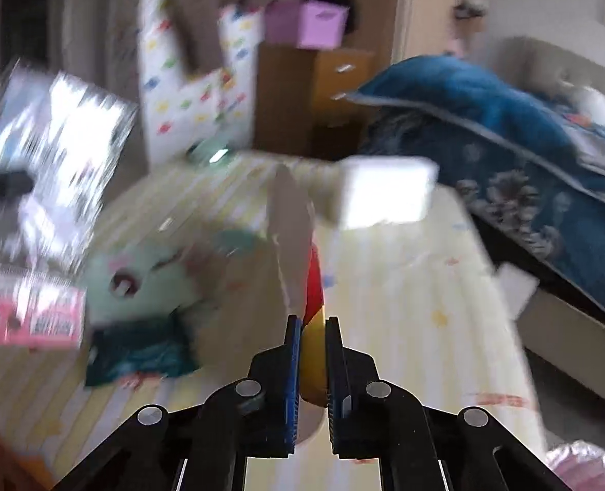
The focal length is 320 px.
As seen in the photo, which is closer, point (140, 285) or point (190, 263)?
point (140, 285)

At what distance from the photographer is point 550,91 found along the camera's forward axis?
138.7 centimetres

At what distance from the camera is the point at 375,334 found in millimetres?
207

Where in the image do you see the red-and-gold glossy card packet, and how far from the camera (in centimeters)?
(308, 291), 12.6 centimeters

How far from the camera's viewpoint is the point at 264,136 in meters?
1.600

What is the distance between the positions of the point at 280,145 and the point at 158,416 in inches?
61.94

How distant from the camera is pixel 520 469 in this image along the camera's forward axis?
43mm

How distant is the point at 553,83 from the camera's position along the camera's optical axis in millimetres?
1369

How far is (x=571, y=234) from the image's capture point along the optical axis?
1.226 ft

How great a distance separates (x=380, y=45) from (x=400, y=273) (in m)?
1.463

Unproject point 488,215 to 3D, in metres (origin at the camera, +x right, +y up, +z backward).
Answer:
(0.327, 0.054, -0.490)

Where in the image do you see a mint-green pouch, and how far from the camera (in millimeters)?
(144, 276), 213 millimeters

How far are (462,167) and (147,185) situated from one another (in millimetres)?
500

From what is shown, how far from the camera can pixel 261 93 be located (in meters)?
1.489

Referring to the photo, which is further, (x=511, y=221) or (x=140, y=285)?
(x=511, y=221)

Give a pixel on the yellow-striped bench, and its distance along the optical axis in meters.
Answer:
(411, 312), 0.226 meters

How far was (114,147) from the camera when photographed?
0.504ft

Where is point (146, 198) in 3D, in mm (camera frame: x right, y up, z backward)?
(-187, 56, -343)

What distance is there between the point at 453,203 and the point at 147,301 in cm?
38.3

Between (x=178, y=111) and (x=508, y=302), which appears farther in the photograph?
(x=178, y=111)
